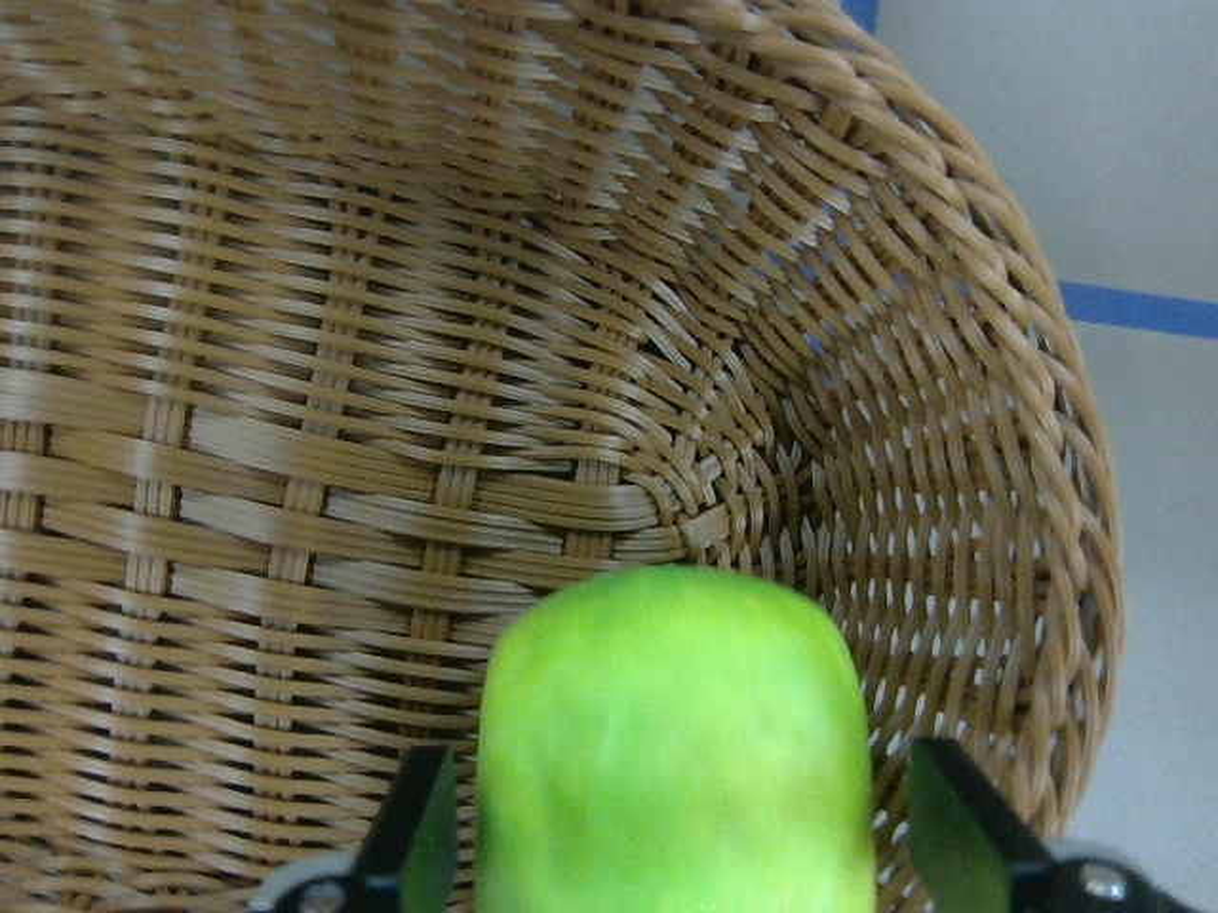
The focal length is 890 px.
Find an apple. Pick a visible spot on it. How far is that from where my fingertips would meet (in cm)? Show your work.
Where the fingertips would meet: at (678, 775), depth ≈ 16.0 cm
Apple: at (674, 761), depth ≈ 14.3 cm
Forward = object depth − fingertip depth = 14.3 − 16.0 = -1.7 cm
Right of the fingertips ≈ -0.2 cm
Down from the fingertips ≈ -0.8 cm
Straight-line distance = √(forward² + right² + down²) = √((-1.7)² + (-0.2)² + (-0.8)²) = 1.9 cm
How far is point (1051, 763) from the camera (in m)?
0.168
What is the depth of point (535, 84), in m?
0.187
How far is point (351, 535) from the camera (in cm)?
21.0
